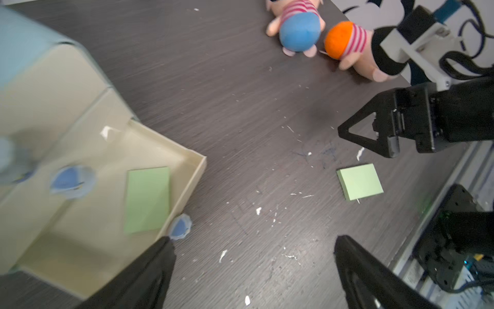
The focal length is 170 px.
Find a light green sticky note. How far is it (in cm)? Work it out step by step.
Position in the image: (147, 199)
Opposite edges: (125, 200), (169, 200)
Span in pixels = 169 − 125 = 44 px
True span ≈ 5.9 cm
Distance = focal length × true span ÷ span in pixels = 170 × 5.9 ÷ 44 = 22.8 cm
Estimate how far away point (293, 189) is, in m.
0.295
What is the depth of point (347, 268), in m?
0.084
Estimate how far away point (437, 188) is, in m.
0.364
